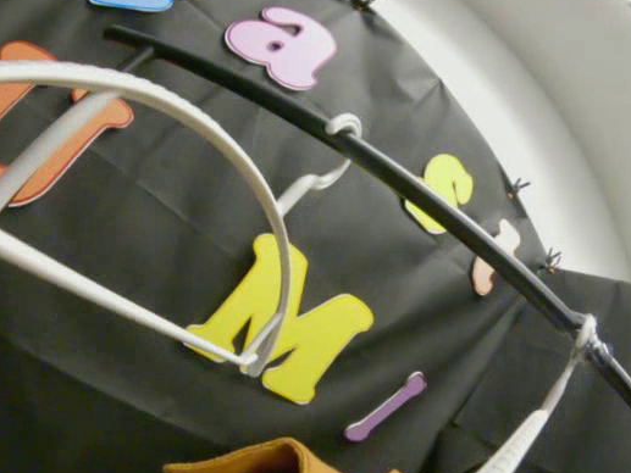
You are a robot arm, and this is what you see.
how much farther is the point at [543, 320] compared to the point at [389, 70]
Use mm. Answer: 229 mm.
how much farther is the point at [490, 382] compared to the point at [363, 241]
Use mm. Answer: 137 mm.
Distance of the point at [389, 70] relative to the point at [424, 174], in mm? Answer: ~273 mm
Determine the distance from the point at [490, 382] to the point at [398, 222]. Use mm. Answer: I get 552 mm.
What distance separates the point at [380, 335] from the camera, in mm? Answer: It's roughly 813 mm from the lens.
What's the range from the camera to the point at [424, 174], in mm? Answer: I'd say 823 mm.
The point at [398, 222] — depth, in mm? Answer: It's about 798 mm away.
